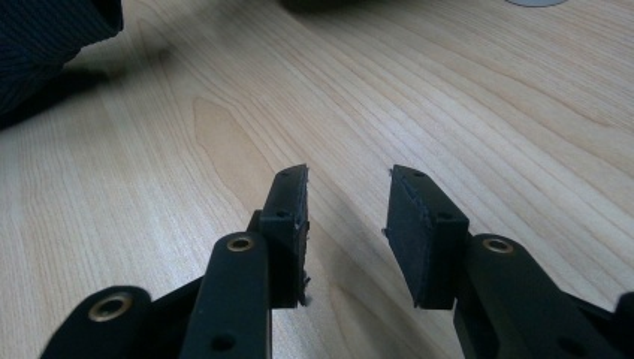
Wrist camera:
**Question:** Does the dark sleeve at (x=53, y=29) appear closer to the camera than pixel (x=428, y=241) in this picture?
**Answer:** No.

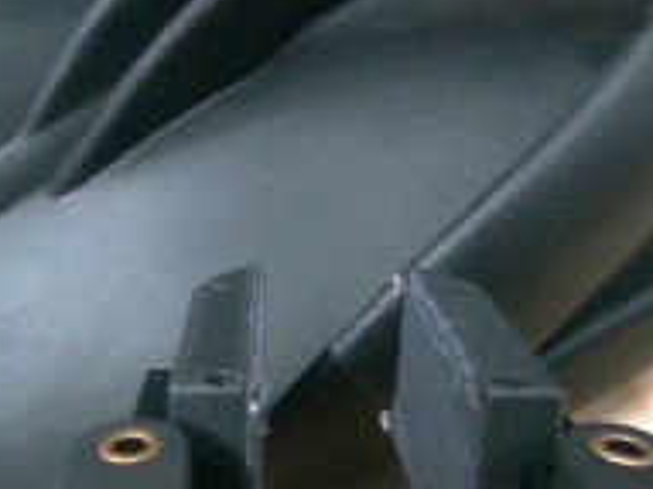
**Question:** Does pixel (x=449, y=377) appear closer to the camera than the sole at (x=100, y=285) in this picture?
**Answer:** Yes.

